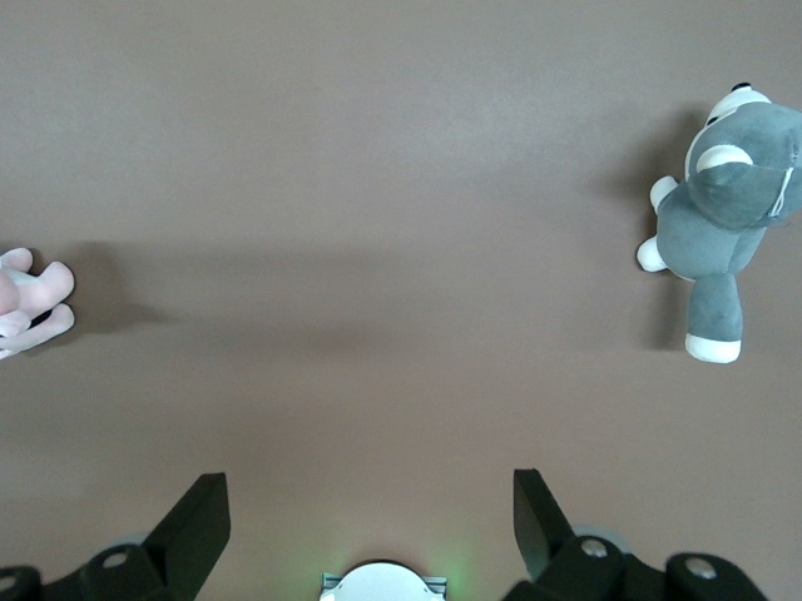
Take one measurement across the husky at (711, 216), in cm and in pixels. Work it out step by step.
Physical span ≈ 12.2 cm
Edge pixels: (650, 191), (762, 238)
Apparent span = √((762 - 650)² + (238 - 191)²) = 121 px
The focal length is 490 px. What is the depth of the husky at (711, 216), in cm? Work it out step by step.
Distance = focal length × physical span / apparent span = 490 × 12.2 / 121 = 49.4 cm
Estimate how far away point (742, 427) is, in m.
0.633
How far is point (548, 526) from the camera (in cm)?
11.6
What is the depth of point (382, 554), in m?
0.696
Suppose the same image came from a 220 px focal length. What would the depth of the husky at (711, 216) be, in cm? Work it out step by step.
Distance = focal length × physical span / apparent span = 220 × 12.2 / 121 = 22.2 cm
